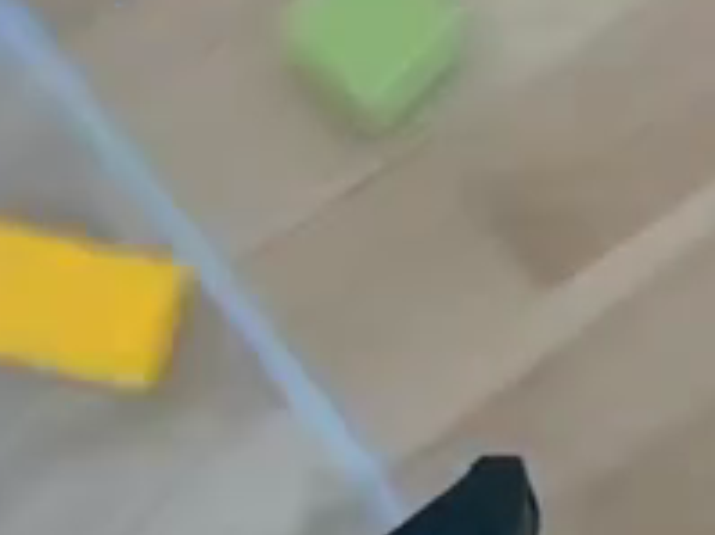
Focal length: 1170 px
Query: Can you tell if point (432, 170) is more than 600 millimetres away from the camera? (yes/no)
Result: No
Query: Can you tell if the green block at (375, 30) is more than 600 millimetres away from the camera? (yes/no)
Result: No
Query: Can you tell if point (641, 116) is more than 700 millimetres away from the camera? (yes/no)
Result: No
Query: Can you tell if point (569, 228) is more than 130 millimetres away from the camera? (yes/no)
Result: Yes
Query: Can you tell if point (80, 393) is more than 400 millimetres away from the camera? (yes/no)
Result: No
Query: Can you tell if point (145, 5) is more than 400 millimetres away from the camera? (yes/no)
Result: No
